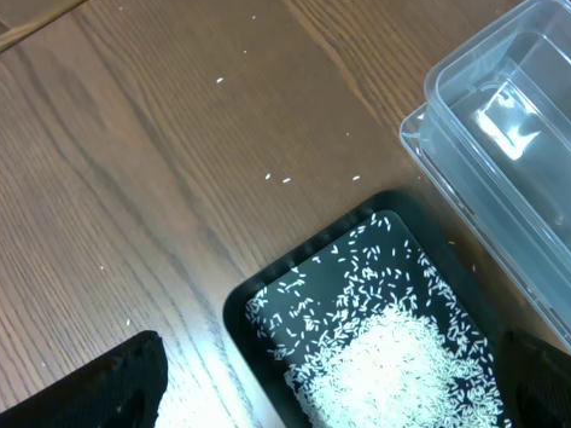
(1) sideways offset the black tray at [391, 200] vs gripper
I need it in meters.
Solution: 0.062 meters right
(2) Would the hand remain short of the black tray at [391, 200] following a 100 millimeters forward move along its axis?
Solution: yep
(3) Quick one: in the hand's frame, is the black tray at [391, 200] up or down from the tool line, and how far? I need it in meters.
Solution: 0.083 meters down
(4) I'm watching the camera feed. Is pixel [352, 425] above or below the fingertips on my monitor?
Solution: below
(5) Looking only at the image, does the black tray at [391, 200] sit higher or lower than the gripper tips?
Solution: higher
